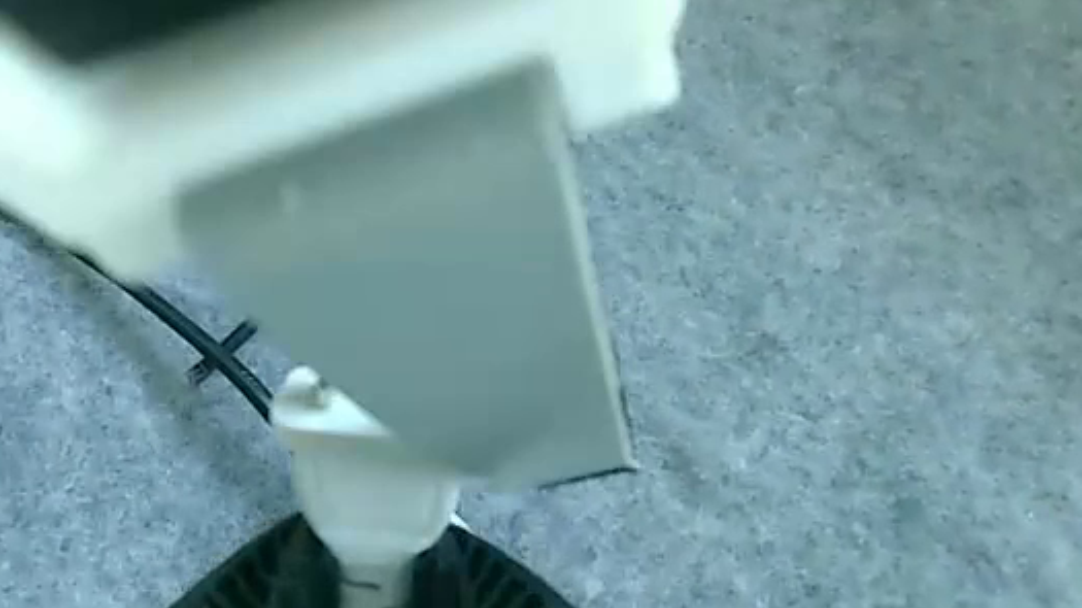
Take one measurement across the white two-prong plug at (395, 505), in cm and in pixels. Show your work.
Physical size ≈ 1.9 cm
Edges: (311, 529), (458, 488)
Size in pixels = √((458 - 311)² + (529 - 488)²) = 153 px
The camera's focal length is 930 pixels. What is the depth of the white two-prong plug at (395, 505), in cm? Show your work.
Distance = focal length · physical size / size in pixels = 930 · 1.9 / 153 = 11.5 cm
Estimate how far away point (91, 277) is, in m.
0.238
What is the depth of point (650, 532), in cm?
21.6
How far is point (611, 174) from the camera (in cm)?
25.7
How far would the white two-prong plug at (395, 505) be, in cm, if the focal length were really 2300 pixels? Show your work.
Distance = focal length · physical size / size in pixels = 2300 · 1.9 / 153 = 28.6 cm
